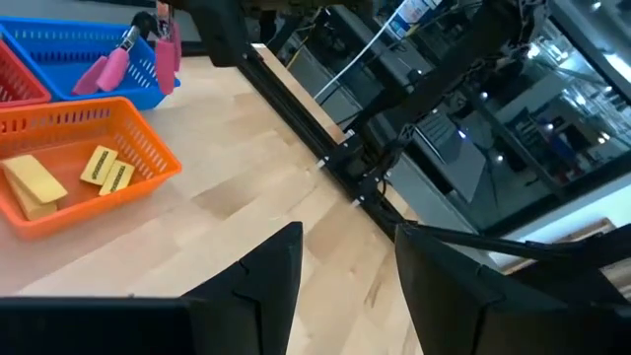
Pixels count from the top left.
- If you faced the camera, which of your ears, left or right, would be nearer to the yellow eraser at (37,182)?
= right
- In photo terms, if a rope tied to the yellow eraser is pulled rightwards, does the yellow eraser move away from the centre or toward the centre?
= toward the centre
